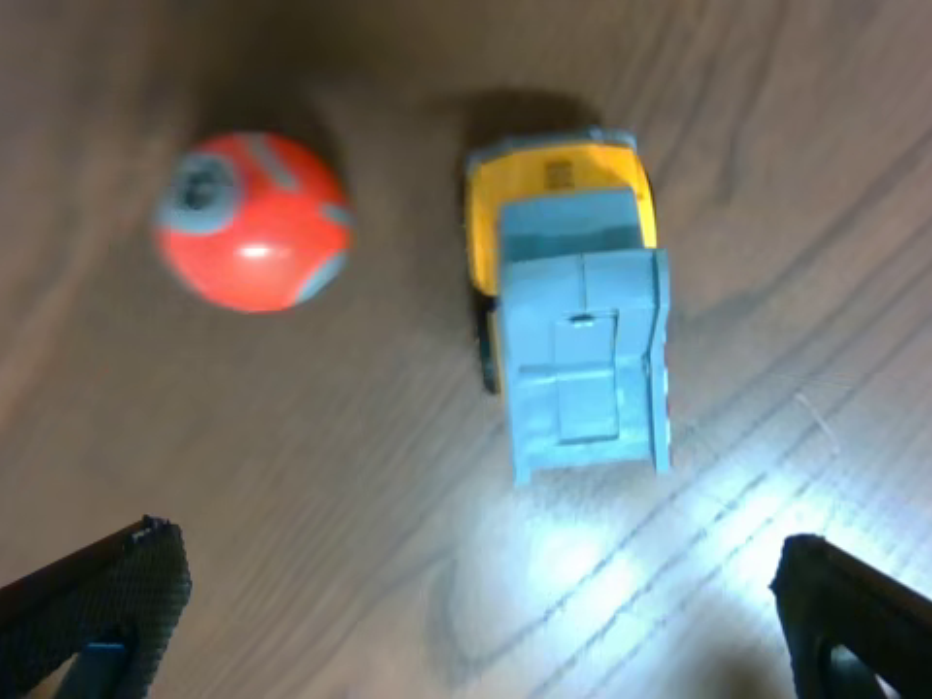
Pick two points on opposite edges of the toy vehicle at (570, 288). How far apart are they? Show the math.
True size ≈ 10.2 cm
Endpoints: (556, 134), (587, 464)
Apparent size = √((587 - 556)² + (464 - 134)²) = 331 px
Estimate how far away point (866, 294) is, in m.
0.23
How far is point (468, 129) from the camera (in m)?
0.23
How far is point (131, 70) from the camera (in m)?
0.23
